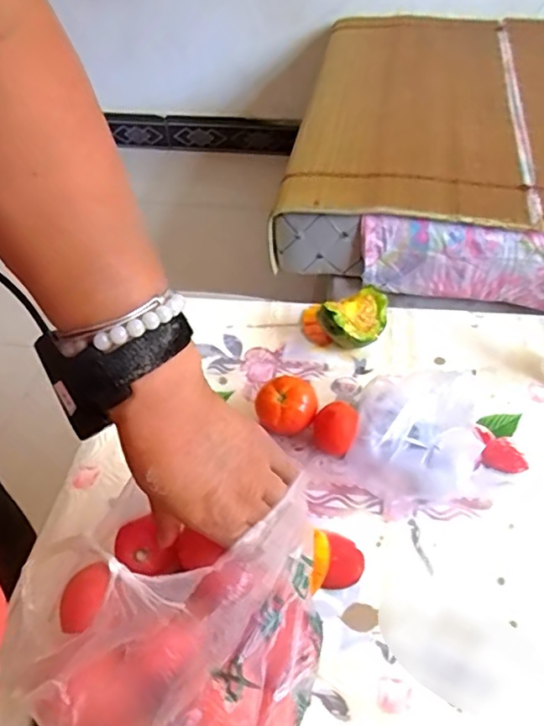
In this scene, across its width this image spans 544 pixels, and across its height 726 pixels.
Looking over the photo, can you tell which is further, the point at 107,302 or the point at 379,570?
the point at 379,570

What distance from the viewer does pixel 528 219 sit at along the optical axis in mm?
909

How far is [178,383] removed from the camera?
33.4cm

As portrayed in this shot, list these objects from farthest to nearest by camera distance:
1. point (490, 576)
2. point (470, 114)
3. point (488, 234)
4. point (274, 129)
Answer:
1. point (274, 129)
2. point (470, 114)
3. point (488, 234)
4. point (490, 576)

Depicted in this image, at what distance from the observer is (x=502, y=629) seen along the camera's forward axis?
0.447 meters

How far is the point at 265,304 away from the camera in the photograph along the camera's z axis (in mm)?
717

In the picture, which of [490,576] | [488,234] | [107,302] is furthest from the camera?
[488,234]

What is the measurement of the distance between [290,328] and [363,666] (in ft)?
1.225

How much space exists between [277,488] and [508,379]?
0.345 meters

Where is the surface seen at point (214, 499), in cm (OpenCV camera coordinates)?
(-3.5, 8.3, 34.8)

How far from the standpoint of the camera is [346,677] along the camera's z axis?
0.427 m

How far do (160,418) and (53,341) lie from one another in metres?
0.091

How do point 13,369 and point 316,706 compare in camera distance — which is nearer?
point 316,706

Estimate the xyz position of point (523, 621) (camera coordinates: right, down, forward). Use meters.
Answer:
(0.196, 0.201, 0.448)

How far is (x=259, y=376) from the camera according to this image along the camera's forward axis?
63.4cm

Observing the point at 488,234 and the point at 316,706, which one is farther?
the point at 488,234

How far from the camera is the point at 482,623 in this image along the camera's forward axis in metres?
0.449

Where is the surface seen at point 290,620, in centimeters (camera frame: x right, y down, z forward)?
(1.3, 17.5, 39.0)

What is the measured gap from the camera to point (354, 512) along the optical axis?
0.516m

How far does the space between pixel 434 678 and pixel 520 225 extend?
27.48 inches

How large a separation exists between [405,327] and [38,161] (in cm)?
49.2

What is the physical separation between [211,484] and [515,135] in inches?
41.99

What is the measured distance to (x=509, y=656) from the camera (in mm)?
431
